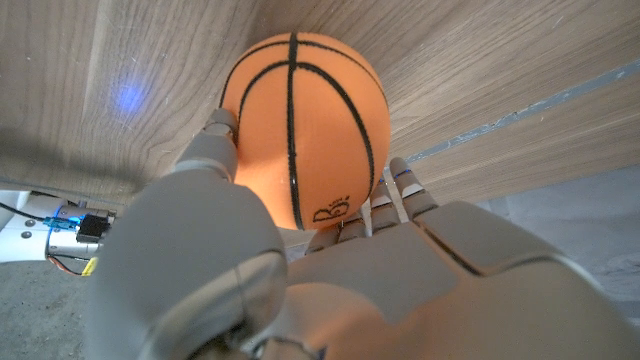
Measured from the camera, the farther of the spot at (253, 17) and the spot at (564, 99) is the spot at (564, 99).
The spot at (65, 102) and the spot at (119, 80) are 9 cm apart.
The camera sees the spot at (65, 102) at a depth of 25 cm.
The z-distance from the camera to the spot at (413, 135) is 30 cm.
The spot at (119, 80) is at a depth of 22 cm.
